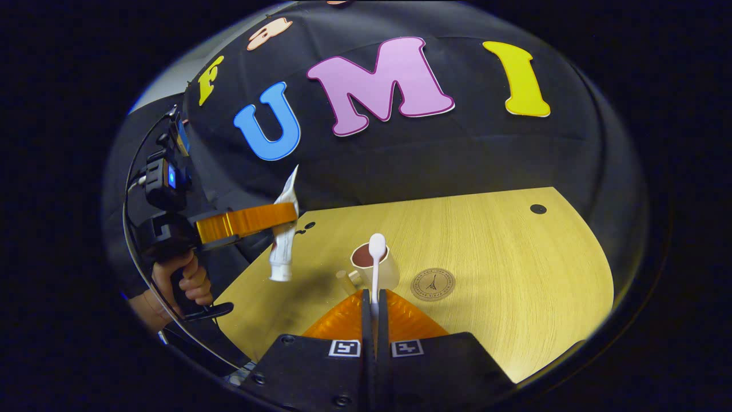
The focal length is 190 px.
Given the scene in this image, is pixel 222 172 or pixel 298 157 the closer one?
pixel 298 157

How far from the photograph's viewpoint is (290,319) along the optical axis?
330mm

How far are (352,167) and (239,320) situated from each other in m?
0.67

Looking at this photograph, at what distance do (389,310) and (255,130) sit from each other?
0.75 metres

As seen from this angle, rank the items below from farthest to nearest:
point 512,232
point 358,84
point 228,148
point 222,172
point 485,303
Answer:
point 222,172, point 228,148, point 358,84, point 512,232, point 485,303

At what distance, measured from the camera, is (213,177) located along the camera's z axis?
72.3cm

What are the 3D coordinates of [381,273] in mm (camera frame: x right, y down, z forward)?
(24, 124, 306)

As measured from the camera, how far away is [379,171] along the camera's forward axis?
0.58m

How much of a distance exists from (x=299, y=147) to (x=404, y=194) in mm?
407

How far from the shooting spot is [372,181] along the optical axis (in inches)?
24.17

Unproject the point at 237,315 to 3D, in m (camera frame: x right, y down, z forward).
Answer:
(-0.401, 0.360, 0.364)

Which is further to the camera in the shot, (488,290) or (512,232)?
(512,232)

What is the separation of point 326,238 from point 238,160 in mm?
587

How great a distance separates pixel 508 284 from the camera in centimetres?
23.4

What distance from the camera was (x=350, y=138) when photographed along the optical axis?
0.51m

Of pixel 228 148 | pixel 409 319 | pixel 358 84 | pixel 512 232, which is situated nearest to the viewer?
pixel 409 319

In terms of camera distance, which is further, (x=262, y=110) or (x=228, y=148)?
(x=228, y=148)

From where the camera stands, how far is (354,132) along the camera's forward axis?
0.49 metres

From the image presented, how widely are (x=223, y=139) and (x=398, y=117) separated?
77.4 cm

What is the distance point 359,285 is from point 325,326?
327 mm

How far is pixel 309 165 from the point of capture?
0.62 m

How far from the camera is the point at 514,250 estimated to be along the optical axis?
29.0 centimetres

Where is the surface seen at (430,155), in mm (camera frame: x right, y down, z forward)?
(182, -185, 491)
